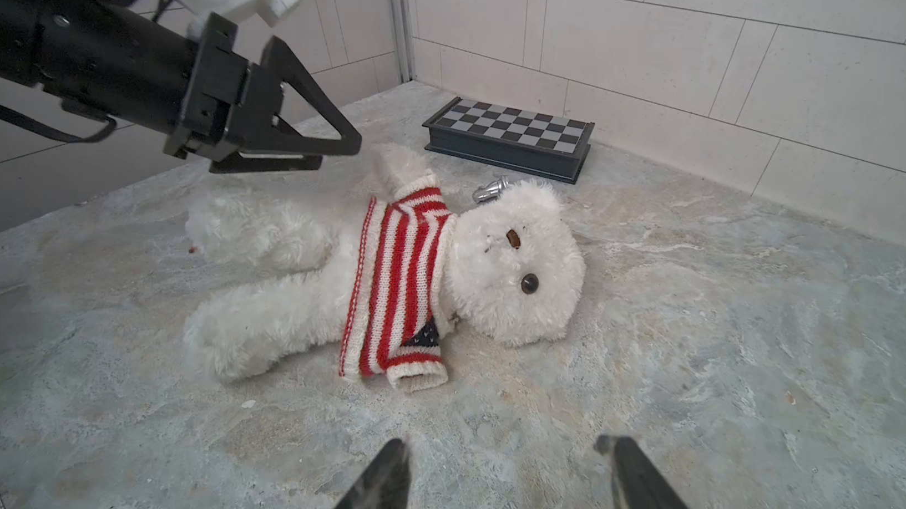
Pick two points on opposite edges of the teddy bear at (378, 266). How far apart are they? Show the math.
Real size ≈ 30.3 cm
Edges: (208, 257), (583, 277)
Size in the image = √((583 − 208)² + (277 − 257)²) = 376 px
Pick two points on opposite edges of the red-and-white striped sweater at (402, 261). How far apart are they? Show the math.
Real size ≈ 16.0 cm
Edges: (391, 384), (409, 185)
Size in the image = √((409 − 391)² + (384 − 185)²) = 200 px
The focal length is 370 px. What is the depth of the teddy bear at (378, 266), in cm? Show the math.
Depth = focal length × real size ÷ size in the image = 370 × 30.3 ÷ 376 = 29.8 cm
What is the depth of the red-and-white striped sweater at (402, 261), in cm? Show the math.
Depth = focal length × real size ÷ size in the image = 370 × 16.0 ÷ 200 = 29.6 cm
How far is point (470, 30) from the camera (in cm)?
72.9
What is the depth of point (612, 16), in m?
0.571
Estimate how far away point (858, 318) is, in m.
0.382
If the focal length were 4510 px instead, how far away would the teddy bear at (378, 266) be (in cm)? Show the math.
Depth = focal length × real size ÷ size in the image = 4510 × 30.3 ÷ 376 = 363.4 cm
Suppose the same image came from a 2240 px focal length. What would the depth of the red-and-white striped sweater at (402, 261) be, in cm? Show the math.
Depth = focal length × real size ÷ size in the image = 2240 × 16.0 ÷ 200 = 179.2 cm
